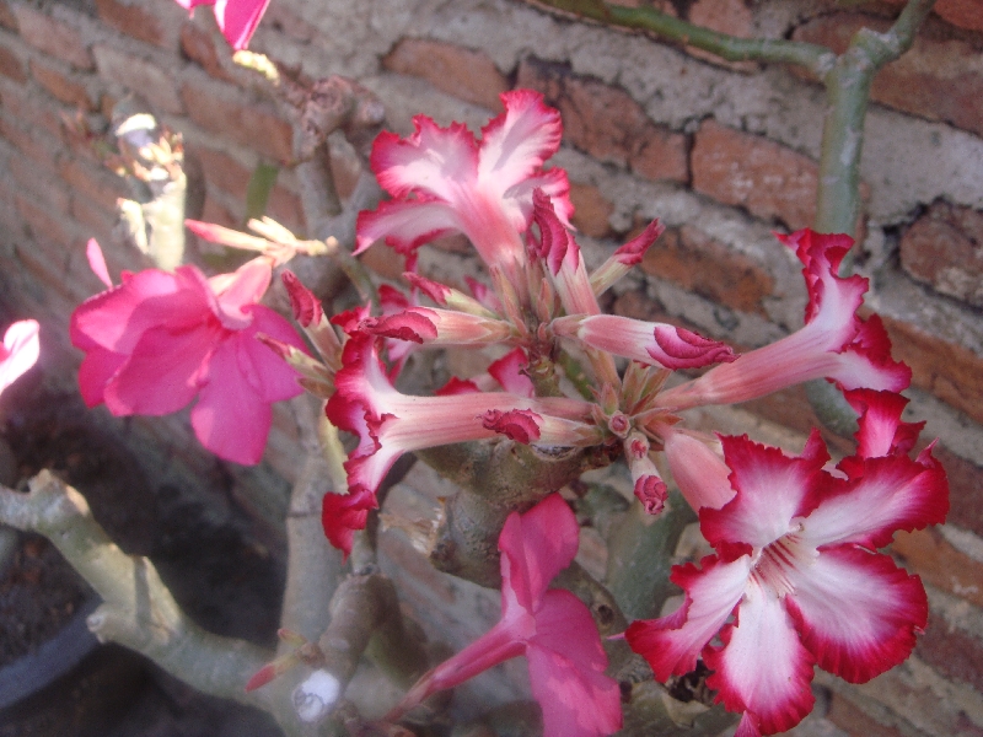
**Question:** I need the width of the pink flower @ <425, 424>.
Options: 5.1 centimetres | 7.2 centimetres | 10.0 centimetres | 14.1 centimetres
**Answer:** 5.1 centimetres

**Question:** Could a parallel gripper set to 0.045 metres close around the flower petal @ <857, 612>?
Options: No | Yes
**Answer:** Yes

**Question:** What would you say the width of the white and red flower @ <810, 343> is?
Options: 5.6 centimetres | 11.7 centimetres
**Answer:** 5.6 centimetres

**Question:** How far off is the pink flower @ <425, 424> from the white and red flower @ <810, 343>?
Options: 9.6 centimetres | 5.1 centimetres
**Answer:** 9.6 centimetres

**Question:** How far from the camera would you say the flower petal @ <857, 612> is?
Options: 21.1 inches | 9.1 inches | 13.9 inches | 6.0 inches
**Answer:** 9.1 inches

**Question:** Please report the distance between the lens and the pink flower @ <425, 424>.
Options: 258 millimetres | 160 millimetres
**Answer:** 258 millimetres

